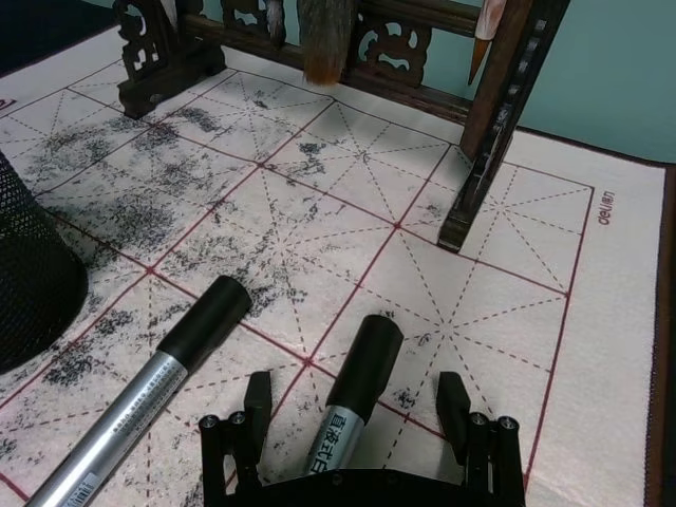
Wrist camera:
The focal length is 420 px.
Not the pixel distance, the real one: how far is the point at column 391, row 430 from the point at column 560, row 472? -> about 0.068m
How far off is the point at column 225, row 170 from whoever took this picture? -> about 0.276m
Say the depth of the point at column 150, row 134. -> about 0.299m
Which of the point at column 392, row 481 and the point at column 317, row 156 is at the front, depth-wise? -> the point at column 392, row 481
